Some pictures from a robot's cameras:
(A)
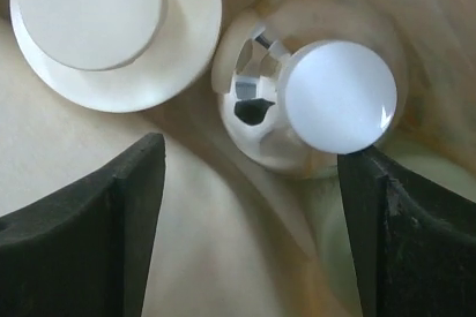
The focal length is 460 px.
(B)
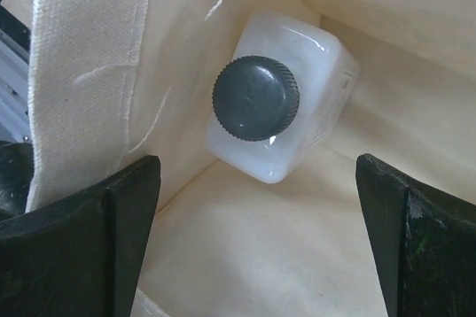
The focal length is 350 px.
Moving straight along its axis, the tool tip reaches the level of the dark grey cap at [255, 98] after 1.4 centimeters.
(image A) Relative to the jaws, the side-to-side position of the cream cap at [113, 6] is 3.7 centimeters to the left.
